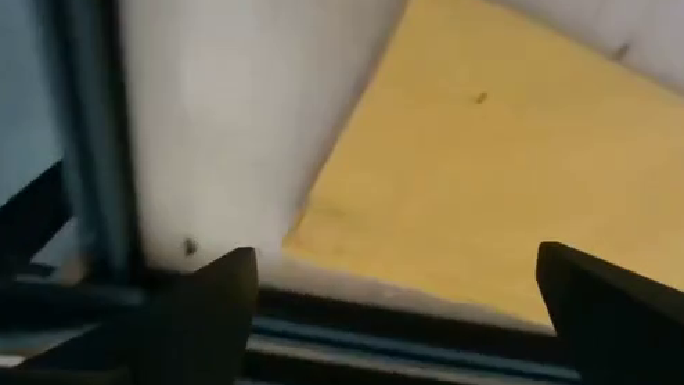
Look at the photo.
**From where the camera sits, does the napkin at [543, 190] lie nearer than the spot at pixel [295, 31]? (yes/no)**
no

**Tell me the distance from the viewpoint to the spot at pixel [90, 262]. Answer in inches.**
8.7 in

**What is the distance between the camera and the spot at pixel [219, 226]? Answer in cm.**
22.7 cm

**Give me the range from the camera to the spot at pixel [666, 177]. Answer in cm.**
18.7 cm

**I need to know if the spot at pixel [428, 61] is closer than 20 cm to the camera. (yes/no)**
yes

